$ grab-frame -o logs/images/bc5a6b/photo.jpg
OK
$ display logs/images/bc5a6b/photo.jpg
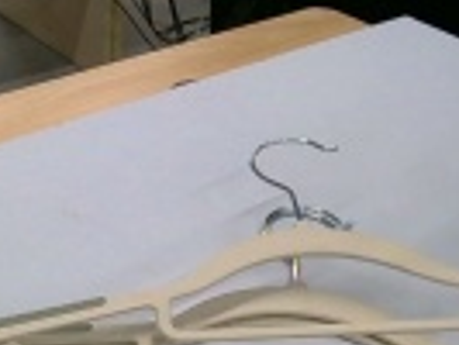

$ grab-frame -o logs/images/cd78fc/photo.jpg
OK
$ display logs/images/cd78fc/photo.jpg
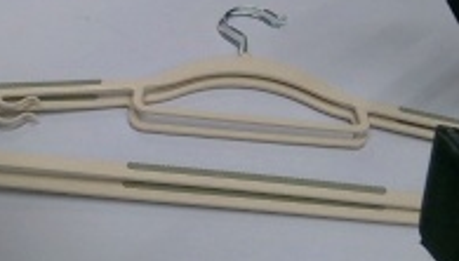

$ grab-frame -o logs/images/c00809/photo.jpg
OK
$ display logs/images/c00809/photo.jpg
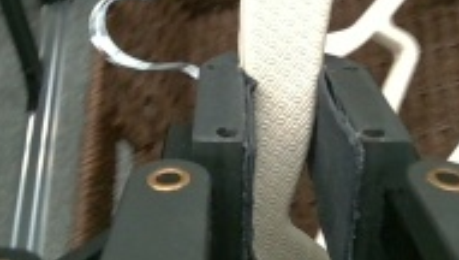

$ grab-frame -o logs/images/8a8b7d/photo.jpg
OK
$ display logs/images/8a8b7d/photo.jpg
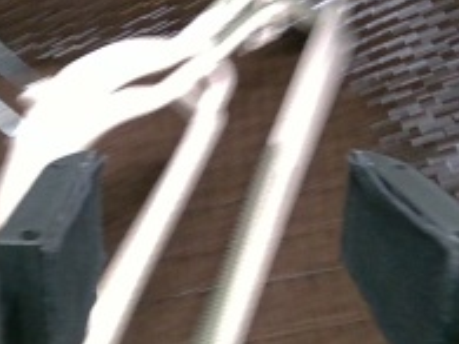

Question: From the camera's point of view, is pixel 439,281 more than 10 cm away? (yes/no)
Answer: No

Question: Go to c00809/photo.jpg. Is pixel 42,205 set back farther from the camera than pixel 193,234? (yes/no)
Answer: Yes

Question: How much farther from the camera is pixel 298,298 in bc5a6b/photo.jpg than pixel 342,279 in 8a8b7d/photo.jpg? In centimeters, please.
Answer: 11.9 cm

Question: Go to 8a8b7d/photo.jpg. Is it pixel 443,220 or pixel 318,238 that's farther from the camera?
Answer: Pixel 318,238

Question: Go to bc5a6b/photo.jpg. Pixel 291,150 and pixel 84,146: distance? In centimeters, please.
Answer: 14.2 cm

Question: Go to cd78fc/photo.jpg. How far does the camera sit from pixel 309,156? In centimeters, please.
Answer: 33.2 cm

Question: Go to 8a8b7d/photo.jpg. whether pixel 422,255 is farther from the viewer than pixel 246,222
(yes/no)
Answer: No

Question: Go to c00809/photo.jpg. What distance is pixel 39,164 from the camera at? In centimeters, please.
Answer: 111.7 cm

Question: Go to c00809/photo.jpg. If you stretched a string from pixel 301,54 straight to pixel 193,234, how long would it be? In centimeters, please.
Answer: 3.9 cm

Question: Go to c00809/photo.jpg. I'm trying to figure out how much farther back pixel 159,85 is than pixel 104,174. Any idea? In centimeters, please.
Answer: 7.8 cm

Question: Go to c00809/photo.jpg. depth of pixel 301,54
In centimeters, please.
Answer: 8.9 cm

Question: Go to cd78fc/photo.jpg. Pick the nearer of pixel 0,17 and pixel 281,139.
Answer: Pixel 281,139

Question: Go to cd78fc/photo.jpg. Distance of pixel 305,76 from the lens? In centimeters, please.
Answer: 38.4 cm

